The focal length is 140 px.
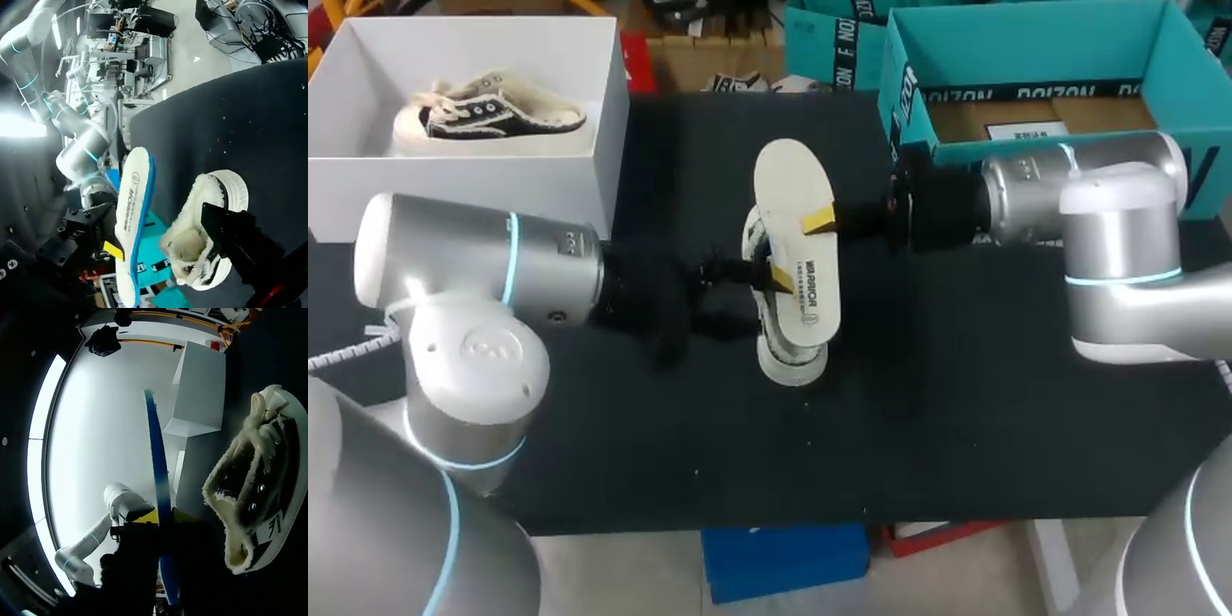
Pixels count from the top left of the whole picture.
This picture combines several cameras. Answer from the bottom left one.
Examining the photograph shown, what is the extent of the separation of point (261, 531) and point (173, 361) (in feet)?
6.419

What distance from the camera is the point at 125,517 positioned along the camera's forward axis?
0.769 feet

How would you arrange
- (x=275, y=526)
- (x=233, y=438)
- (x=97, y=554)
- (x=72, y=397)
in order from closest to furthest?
(x=275, y=526), (x=233, y=438), (x=72, y=397), (x=97, y=554)

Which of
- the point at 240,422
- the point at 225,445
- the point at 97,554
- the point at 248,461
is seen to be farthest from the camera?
the point at 97,554

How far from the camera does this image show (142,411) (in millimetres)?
1500

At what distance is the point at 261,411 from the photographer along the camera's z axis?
10.4 centimetres

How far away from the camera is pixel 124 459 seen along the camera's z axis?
1.546 meters

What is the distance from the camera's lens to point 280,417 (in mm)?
86

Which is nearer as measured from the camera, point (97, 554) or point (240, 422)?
point (240, 422)

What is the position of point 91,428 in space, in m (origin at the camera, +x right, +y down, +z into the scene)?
(-0.781, -0.402, 1.511)

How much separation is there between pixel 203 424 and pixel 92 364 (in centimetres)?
200.3

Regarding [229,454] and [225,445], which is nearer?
[229,454]

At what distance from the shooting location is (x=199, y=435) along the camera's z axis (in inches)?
20.10

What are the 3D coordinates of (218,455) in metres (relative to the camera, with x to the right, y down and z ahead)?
(0.174, -0.017, 0.336)

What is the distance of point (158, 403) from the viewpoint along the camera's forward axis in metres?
1.497

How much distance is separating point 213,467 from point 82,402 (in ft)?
5.809

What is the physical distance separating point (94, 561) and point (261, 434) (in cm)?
269.0

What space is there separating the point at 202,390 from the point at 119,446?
132.5 cm

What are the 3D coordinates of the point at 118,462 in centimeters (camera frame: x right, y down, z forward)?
(-41.0, 0.4, 154.8)

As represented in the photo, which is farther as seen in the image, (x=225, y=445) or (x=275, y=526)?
(x=225, y=445)

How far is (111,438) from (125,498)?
1341 mm

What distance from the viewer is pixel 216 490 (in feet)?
0.504

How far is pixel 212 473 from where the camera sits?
0.155 m
